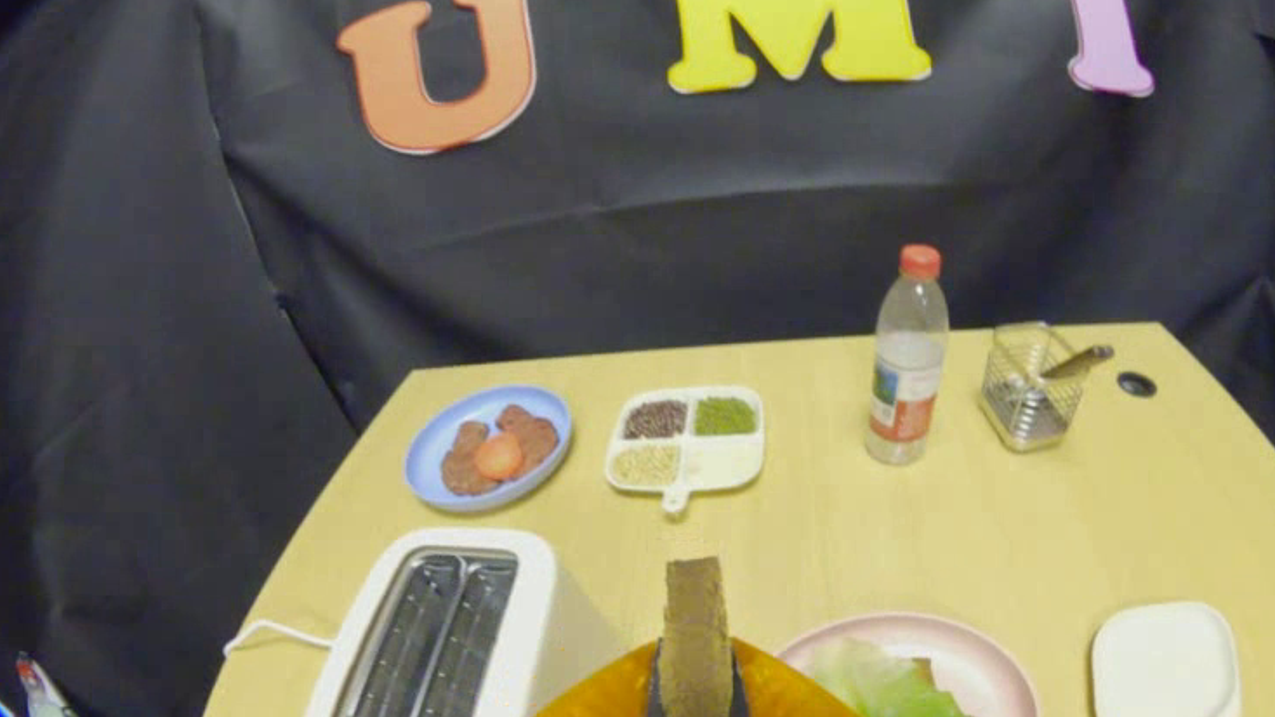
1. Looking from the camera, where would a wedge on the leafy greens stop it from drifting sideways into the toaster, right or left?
Left.
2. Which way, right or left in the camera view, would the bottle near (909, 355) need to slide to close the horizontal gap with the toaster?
Left.
